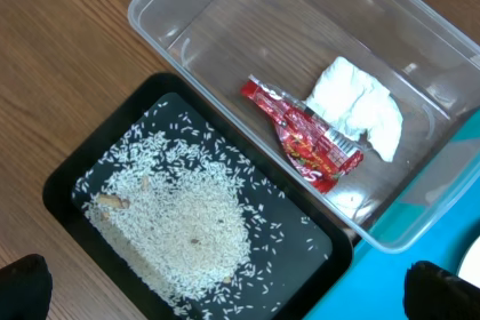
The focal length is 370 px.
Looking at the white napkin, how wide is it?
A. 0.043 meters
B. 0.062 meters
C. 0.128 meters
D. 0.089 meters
B.
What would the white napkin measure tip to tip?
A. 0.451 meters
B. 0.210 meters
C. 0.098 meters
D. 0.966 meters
C.
